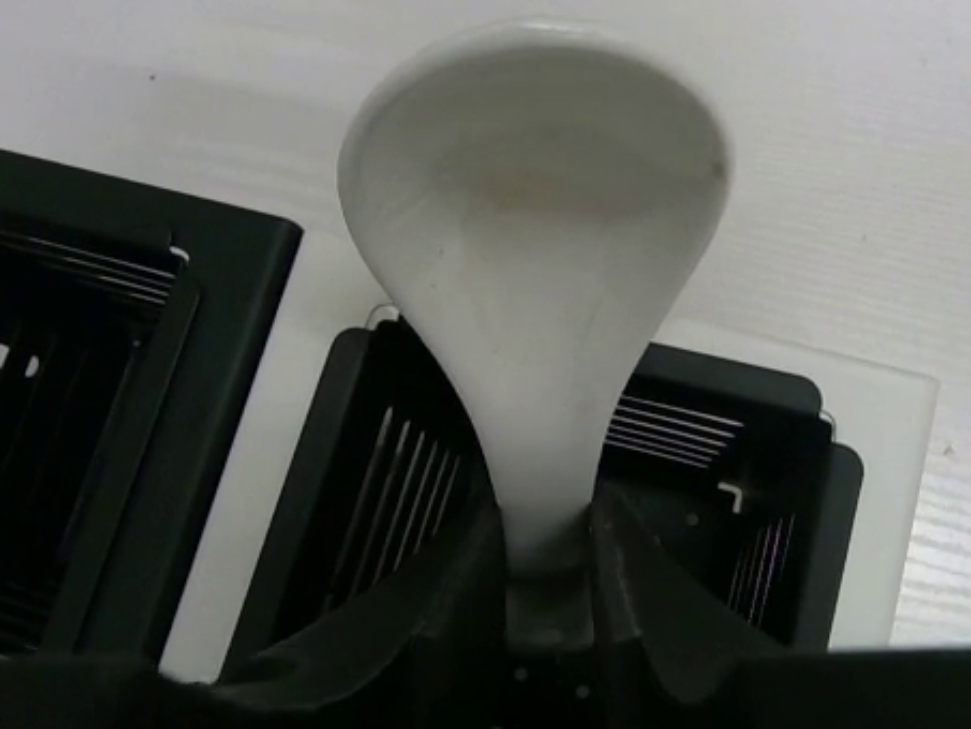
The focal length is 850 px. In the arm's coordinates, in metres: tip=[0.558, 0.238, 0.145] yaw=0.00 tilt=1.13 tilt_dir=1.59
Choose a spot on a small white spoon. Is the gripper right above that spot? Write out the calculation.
Small white spoon: pixel (539, 271)
Spot straight below the gripper: (548, 505)
Error right in the picture ≈ 0.002 m
Error up in the picture ≈ 0.030 m
Picture right, in the arm's axes = (cos(yaw), sin(yaw)) = (cos(0.00), sin(0.00)) = (1.000, 0.000)
Picture up, in the arm's axes = (-sin(yaw), cos(yaw)) = (0.000, 1.000)
Move = error right × picture right + error up × picture up = 0.002 × (1.000, 0.000) + 0.030 × (0.000, 1.000) = (0.002, 0.030) m
New position = tip + move = (0.558, 0.238) + (0.002, 0.030) = (0.560, 0.268) m
Length of the move = √(0.002² + 0.030²) = 0.030 m
Lined up (within 0.02 m)? 0.030 ≥ 0.02, so no
